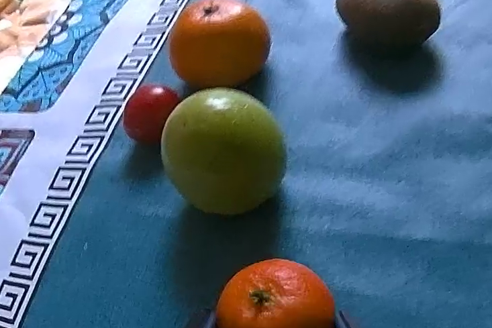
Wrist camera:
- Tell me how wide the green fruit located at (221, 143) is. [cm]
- The green fruit located at (221, 143): about 5.1 cm.
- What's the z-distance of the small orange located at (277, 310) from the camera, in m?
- Estimated at 0.131 m.
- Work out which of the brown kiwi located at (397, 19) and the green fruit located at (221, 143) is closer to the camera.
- the green fruit
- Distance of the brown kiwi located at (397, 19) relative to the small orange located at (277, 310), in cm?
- Around 18.5 cm, point to point.
